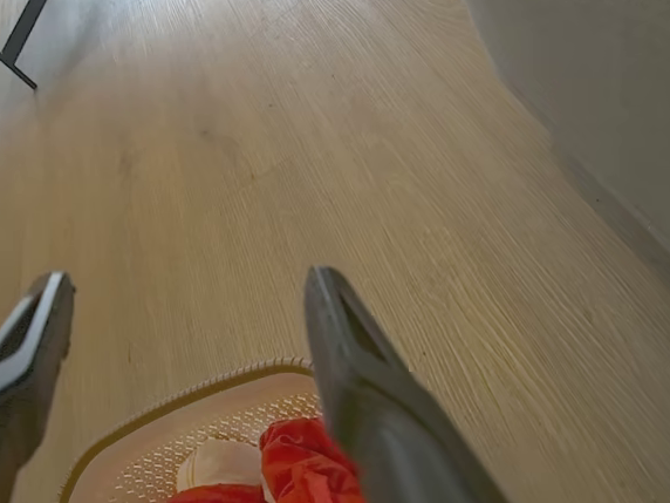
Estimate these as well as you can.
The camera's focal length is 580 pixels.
Report the depth value at the spot at x=120, y=143. Write numbers in words.

ninety-nine centimetres

What's the depth of the basket seen at x=149, y=453 in this frame? Write numbers in words.

forty-eight centimetres

Camera-to-spot at x=127, y=375 range? Write numbers in words.

seventy-three centimetres

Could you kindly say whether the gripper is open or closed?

The gripper is open.

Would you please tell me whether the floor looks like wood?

Yes, the floor has a wood-grain look.

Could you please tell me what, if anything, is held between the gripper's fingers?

Nothing

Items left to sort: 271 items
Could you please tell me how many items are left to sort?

There are 271 items left to sort.

